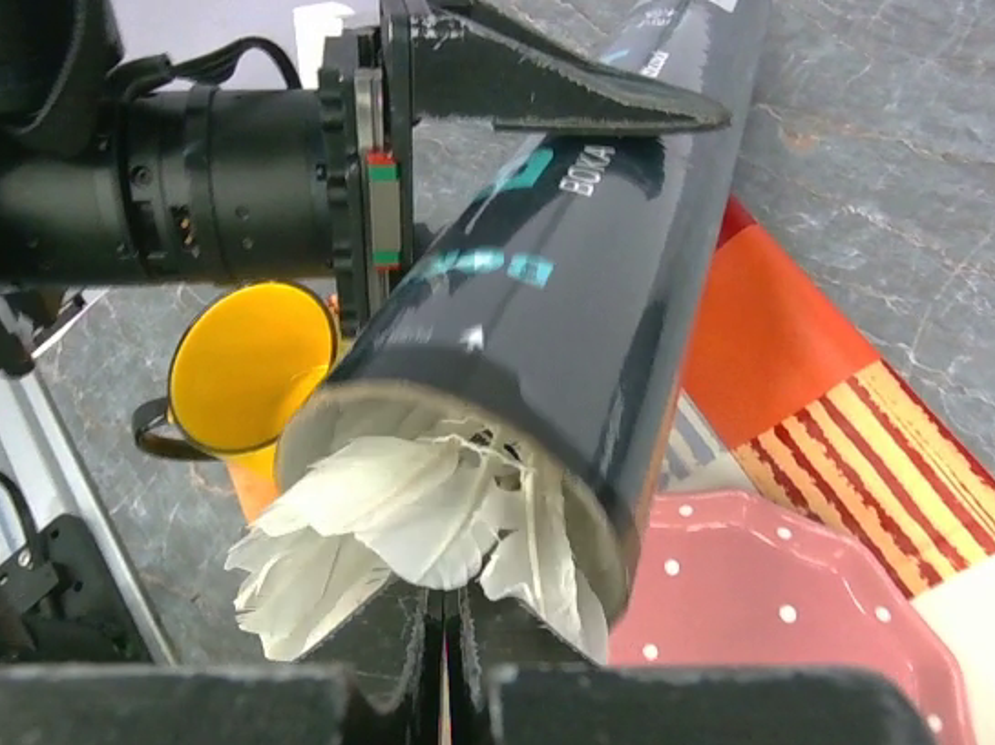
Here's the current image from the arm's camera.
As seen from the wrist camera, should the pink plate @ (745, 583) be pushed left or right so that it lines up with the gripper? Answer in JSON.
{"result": "left"}
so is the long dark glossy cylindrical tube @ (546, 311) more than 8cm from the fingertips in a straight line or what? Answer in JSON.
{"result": false}
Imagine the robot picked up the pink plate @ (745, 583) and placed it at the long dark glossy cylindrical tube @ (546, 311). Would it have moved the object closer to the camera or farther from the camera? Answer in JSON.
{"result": "closer"}
